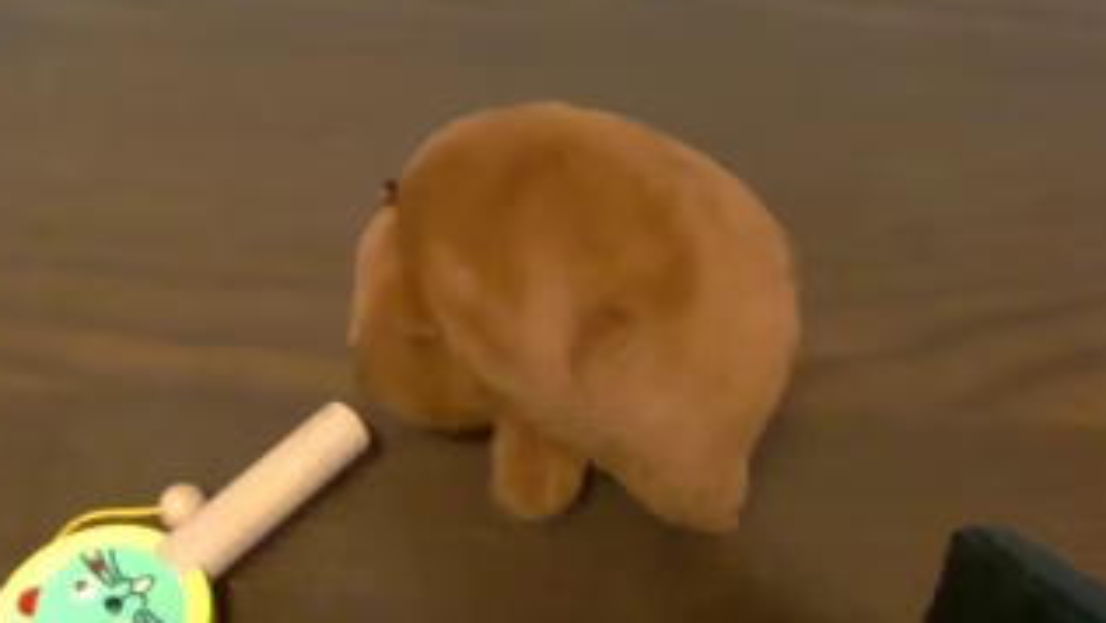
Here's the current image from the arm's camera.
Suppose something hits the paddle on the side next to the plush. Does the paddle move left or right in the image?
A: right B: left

B

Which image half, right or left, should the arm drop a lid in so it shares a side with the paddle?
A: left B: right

A

